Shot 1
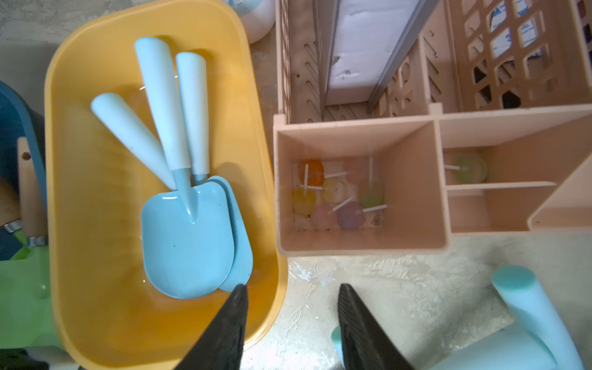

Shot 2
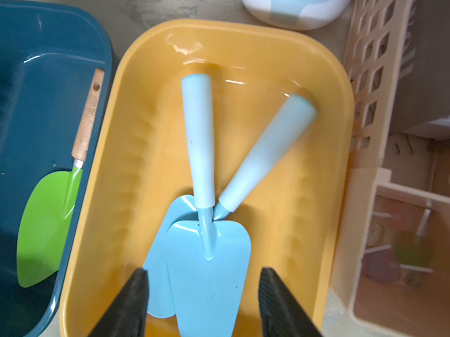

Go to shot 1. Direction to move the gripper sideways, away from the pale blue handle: right.
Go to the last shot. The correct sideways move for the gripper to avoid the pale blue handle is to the left.
